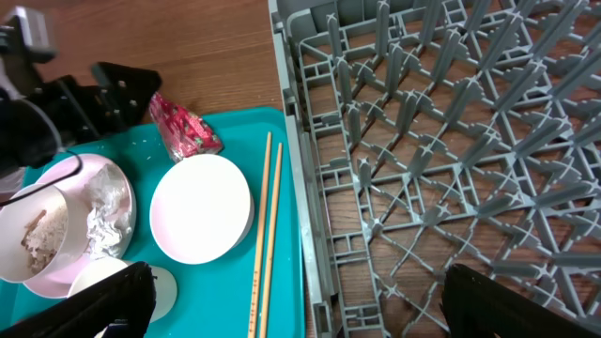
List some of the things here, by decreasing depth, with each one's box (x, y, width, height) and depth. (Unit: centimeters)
1. white bowl: [0, 186, 89, 97]; 40.2 cm
2. pink plate: [23, 154, 113, 145]; 38.2 cm
3. white bowl: [150, 154, 104, 110]; 37.0 cm
4. crumpled aluminum foil: [84, 164, 48, 95]; 36.8 cm
5. teal tray: [0, 108, 305, 229]; 34.7 cm
6. wooden chopstick: [248, 132, 23, 206]; 33.9 cm
7. white cup: [68, 257, 109, 65]; 33.8 cm
8. gray plastic dish rack: [269, 0, 332, 337]; 32.0 cm

